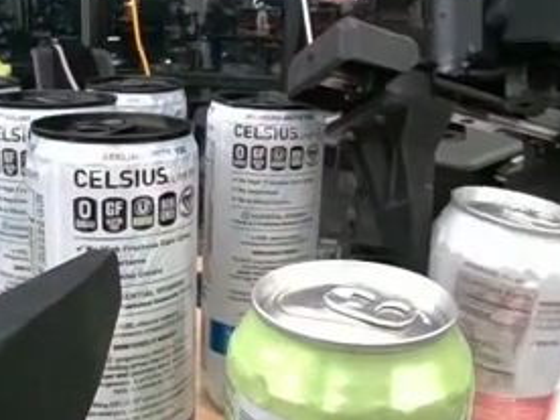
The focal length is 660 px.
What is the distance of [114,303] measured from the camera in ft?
0.35

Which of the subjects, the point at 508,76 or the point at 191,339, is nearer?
the point at 191,339

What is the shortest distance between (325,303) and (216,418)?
19.4 cm

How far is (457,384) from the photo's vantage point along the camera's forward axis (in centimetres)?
16.0

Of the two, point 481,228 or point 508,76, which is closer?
point 481,228

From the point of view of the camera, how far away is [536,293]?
0.24m

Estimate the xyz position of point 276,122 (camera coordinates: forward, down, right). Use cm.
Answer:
(29.3, -3.9, -0.1)

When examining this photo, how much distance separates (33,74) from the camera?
3.11m

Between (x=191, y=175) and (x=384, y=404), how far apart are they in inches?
4.17

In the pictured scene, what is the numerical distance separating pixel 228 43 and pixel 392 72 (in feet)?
11.87

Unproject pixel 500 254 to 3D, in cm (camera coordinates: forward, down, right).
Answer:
(23.9, 1.6, 8.0)

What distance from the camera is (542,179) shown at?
0.31 meters

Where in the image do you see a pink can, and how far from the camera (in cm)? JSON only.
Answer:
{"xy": [512, 323], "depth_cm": 24.3}

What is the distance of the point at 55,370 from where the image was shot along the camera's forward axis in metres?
0.09

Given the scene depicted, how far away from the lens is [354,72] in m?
0.26

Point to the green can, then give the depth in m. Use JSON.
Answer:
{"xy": [347, 398], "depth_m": 0.152}

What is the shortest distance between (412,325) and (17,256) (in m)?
0.18

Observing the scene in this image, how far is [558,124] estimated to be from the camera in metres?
0.30

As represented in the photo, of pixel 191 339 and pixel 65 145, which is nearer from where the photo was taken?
pixel 65 145
